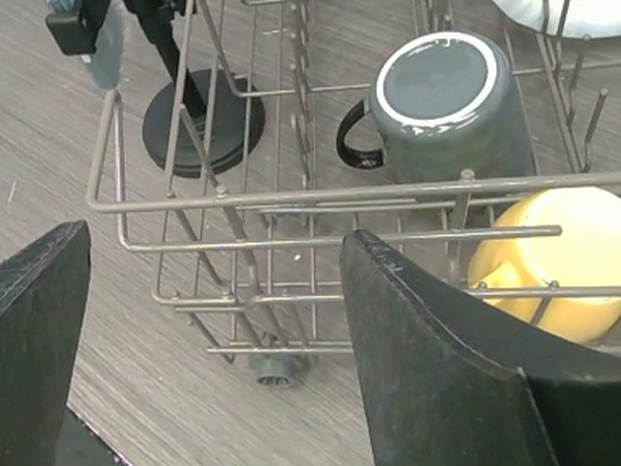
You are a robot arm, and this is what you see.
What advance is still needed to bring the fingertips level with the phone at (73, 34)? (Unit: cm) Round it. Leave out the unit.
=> 24
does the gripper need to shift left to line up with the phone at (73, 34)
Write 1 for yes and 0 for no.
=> 1
